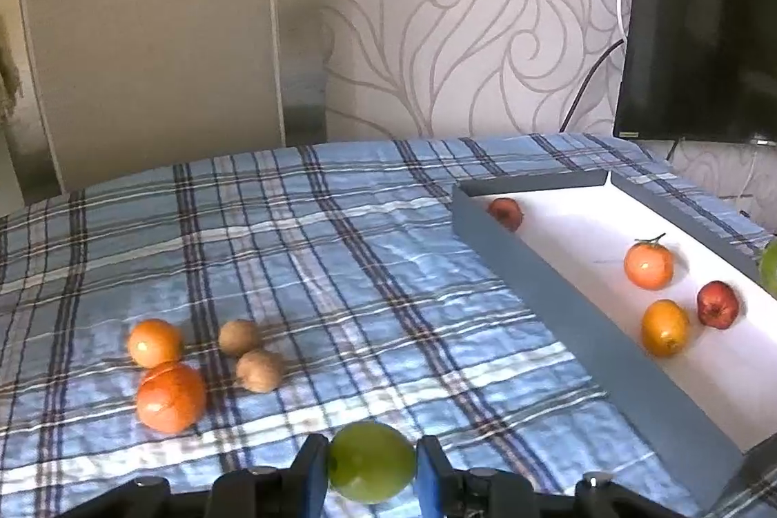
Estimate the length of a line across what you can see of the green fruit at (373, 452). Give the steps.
Physical size ≈ 2.3 cm
Endpoints: (358, 502), (383, 424)
Apparent size = √((383 - 358)² + (502 - 424)²) = 82 px
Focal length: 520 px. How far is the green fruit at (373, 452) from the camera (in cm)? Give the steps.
Depth = focal length × physical size / apparent size = 520 × 2.3 / 82 = 14.6 cm
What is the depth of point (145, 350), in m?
0.28
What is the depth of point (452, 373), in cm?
29.6
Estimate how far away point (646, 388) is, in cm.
23.3
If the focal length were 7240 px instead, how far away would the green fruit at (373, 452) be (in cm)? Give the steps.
Depth = focal length × physical size / apparent size = 7240 × 2.3 / 82 = 203.1 cm
